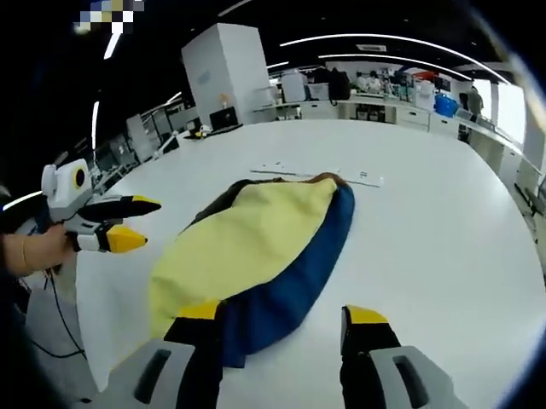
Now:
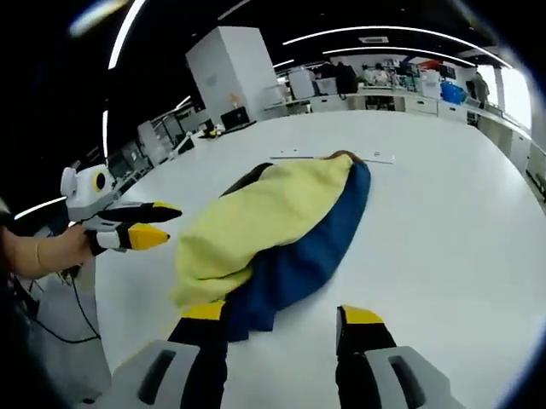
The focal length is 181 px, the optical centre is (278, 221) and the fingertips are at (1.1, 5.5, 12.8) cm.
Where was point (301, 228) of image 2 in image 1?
[276, 265]
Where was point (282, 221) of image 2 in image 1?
[257, 258]
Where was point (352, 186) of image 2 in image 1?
[335, 213]
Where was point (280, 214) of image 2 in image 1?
[254, 249]
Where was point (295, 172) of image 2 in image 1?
[274, 197]
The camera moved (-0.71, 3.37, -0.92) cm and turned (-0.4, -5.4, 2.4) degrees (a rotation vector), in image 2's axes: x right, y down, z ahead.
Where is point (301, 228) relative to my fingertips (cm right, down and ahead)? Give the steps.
Match in image 1: (276, 265)
Lens distortion: small
Without the rotation = (276, 265) rotated by (0.4, 5.4, -2.4) degrees = (295, 264)
Shift in y = 264 - 228 = 36 px
Pixels from centre = 264 - 221 = 43 px
Depth = (focal length * move down - pixels from centre * move ahead) / shift = (181 * 3.37 - 43 * (-0.92)) / 36 = (609.97 - (-39.56)) / 36 = 649.53 / 36 = 18.0 cm
Right of the camera = (x - centre x) * depth / focal length = (301 - 278) * 18.0 / 181 = 2.3 cm
Down from the camera = (y - centre y) * depth / focal length = (228 - 221) * 18.0 / 181 = 0.7 cm
From the fingertips = (right, down, depth) - fingertips = (2.3, 0.7, 18.0) - (1.1, 5.5, 12.8) = (1.2, -4.8, 5.2) cm
Would closing now pinch that exact spot? no
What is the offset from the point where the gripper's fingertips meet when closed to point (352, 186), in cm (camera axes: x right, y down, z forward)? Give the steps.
Match in image 1: (335, 213)
Lens distortion: too large to triangulate
Estimated depth ~ 23.7 cm
Right of the camera ~ 10.4 cm
Down from the camera ~ -5.0 cm
From the fingertips = (right, down, depth) - fingertips = (10.4, -5.0, 23.7) - (1.1, 5.5, 12.8) = (9.3, -10.5, 10.9) cm
Would closing now pinch that exact spot? no
